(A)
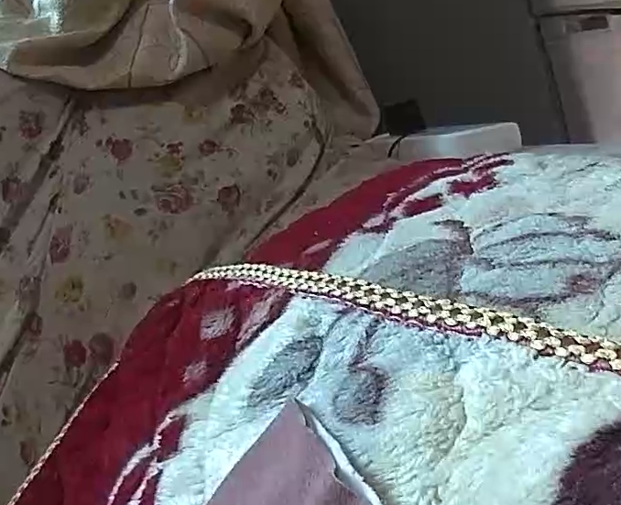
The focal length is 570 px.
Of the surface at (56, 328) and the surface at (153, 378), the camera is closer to the surface at (153, 378).
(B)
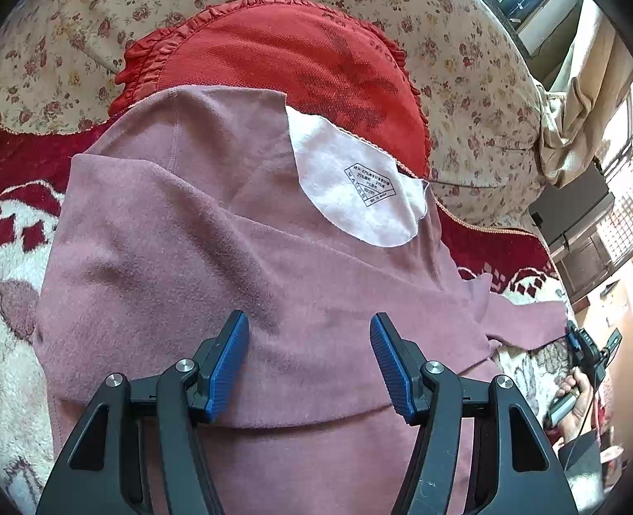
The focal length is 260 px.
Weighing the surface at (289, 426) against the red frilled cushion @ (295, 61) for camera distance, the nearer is the surface at (289, 426).
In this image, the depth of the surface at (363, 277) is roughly 0.194 meters.
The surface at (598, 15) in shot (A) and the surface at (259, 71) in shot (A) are 0.507 meters apart.
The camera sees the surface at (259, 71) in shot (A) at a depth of 0.587 meters.
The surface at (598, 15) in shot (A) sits 0.706 meters from the camera.
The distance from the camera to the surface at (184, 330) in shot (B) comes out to 0.103 meters.
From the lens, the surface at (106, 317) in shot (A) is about 0.446 meters away.
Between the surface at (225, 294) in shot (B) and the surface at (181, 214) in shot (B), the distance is 0.047 meters.
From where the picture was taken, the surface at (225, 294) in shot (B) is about 0.123 meters away.
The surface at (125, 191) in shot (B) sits 0.103 meters from the camera.
